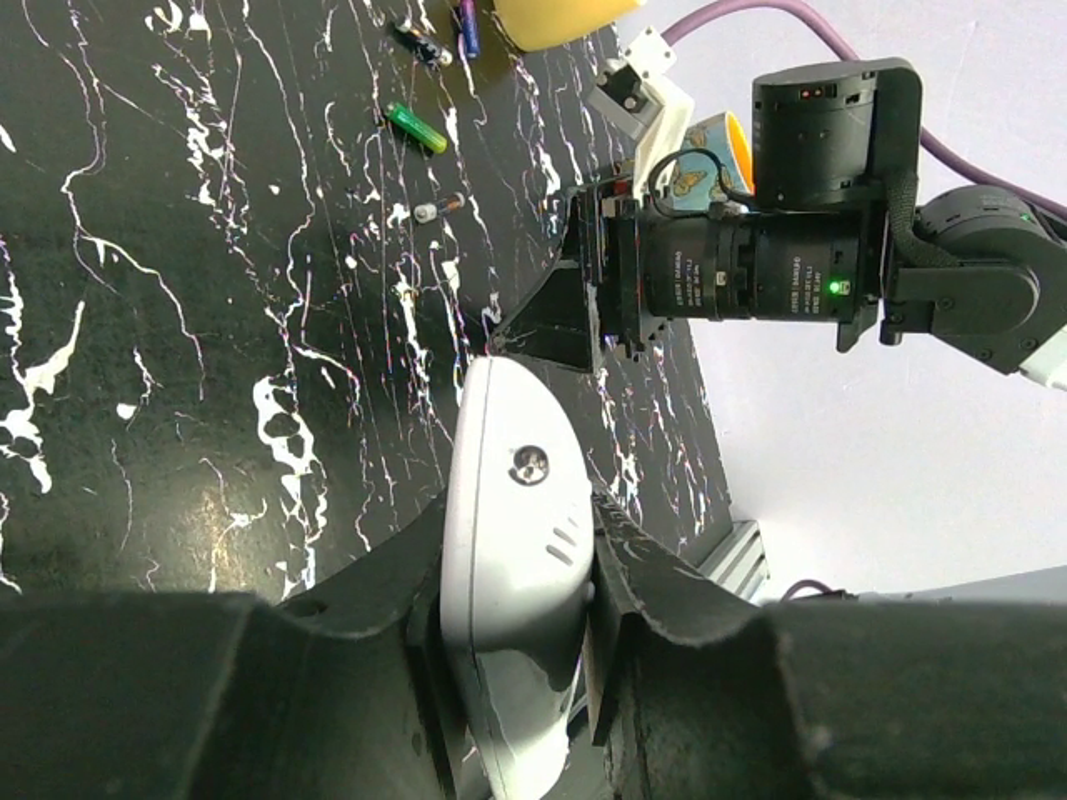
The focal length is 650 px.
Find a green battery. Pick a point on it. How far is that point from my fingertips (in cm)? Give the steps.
Where the fingertips would meet: at (527, 490), depth ~ 14.9 cm
Green battery: at (397, 115), depth ~ 36.9 cm
Forward = object depth - fingertip depth = 36.9 - 14.9 = 22.0 cm
Right of the fingertips ~ -7.7 cm
Down from the fingertips ~ -18.5 cm
Total distance = sqrt(forward**2 + right**2 + down**2) = sqrt(22.0**2 + (-7.7)**2 + (-18.5)**2) = 29.8 cm
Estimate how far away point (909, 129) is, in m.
0.275
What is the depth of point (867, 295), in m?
0.312
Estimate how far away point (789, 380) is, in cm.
77.4
